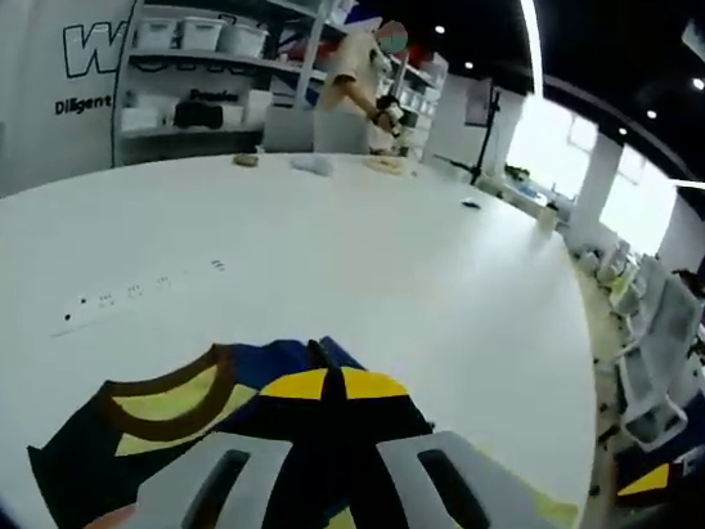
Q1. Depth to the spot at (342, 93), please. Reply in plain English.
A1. The z-distance from the camera to the spot at (342, 93) is 1199 mm.

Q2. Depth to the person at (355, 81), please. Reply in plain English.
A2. The z-distance from the camera to the person at (355, 81) is 1121 mm.

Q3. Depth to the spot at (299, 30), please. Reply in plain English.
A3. The z-distance from the camera to the spot at (299, 30) is 2010 mm.

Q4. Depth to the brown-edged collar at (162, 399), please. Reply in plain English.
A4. The z-distance from the camera to the brown-edged collar at (162, 399) is 168 mm.

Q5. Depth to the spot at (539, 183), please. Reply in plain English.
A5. The z-distance from the camera to the spot at (539, 183) is 4331 mm.

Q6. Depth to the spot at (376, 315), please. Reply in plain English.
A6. The z-distance from the camera to the spot at (376, 315) is 347 mm.

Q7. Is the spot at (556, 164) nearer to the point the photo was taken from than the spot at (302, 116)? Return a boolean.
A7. false

